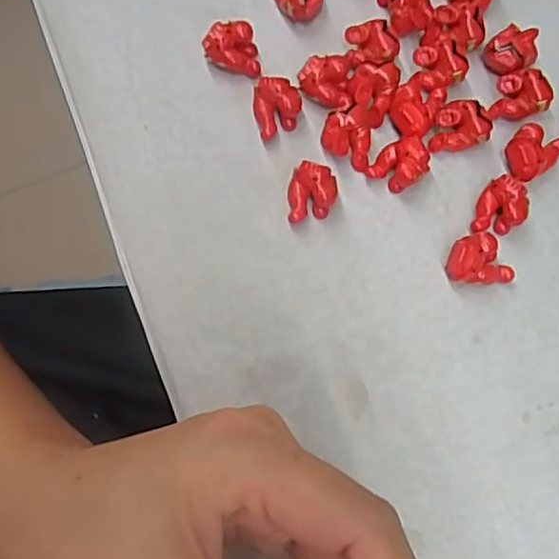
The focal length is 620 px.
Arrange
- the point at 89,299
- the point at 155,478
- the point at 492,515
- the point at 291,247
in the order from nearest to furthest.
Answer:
1. the point at 155,478
2. the point at 492,515
3. the point at 291,247
4. the point at 89,299

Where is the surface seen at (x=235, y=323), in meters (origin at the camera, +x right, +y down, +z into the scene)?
(-0.016, 0.016, 0.226)

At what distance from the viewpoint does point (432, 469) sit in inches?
8.31

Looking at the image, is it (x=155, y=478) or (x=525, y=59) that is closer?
(x=155, y=478)

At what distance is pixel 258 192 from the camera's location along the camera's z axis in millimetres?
242

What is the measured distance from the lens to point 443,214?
0.774ft

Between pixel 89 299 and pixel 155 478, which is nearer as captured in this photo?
pixel 155 478

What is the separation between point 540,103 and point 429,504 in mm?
155

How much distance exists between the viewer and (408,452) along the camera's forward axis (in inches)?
8.39

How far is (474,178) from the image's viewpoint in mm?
239

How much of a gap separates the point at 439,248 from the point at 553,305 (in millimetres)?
47

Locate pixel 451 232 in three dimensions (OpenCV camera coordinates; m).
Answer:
(0.066, -0.018, 0.233)

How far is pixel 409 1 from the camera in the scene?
24.6 cm

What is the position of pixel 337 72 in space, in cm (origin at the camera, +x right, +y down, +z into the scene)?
(2.3, -7.9, 24.4)

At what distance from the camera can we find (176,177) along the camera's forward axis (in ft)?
0.801

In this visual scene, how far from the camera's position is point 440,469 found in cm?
21.1

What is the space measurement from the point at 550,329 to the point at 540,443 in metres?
0.042

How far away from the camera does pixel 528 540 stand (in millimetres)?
203

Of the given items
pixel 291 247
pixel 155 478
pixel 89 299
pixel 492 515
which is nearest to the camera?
pixel 155 478

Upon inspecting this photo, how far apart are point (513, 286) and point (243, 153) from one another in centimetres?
11.5

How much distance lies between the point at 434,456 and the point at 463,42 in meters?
0.159

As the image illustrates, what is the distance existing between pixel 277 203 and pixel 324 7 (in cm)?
8.8
